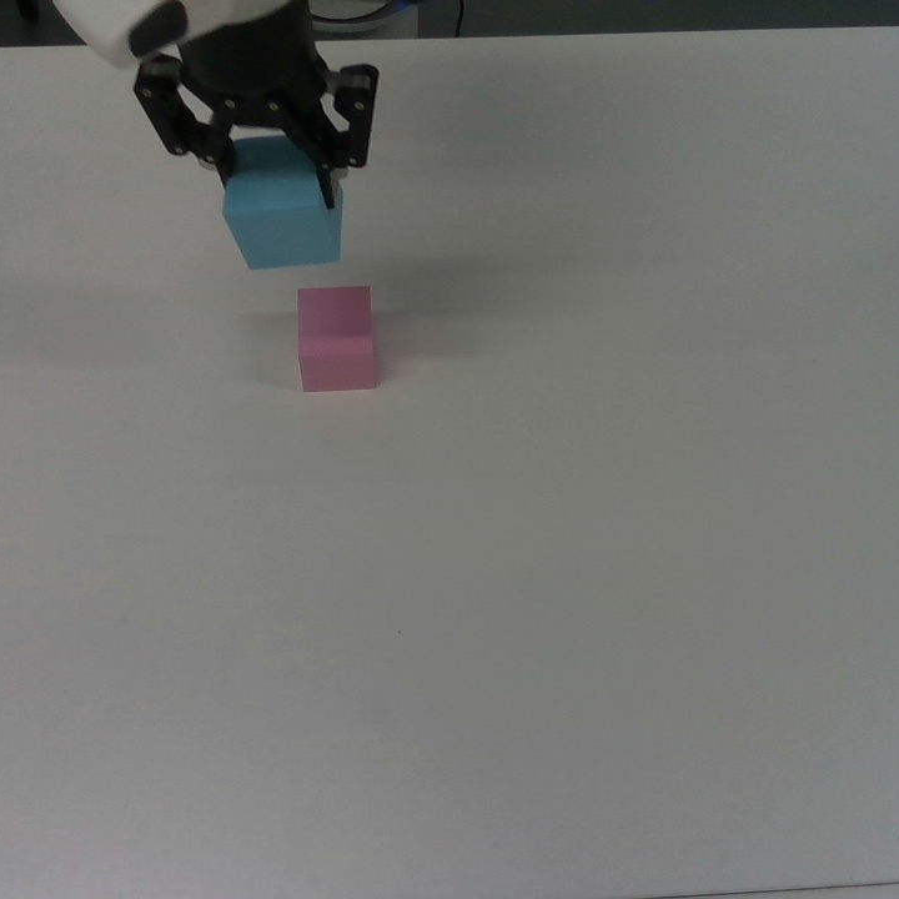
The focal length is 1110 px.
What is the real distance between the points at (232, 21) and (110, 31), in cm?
7.3
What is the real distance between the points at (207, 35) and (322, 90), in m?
0.084
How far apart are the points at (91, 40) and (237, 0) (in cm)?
7.2
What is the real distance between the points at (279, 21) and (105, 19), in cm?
9.1
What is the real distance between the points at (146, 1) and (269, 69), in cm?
8.7
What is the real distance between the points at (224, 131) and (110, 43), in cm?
14.2
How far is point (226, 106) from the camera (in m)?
0.635
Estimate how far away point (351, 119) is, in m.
0.643
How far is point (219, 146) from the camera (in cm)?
67.8
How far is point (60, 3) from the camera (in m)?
0.529
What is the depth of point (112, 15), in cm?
51.7
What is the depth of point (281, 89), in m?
0.629
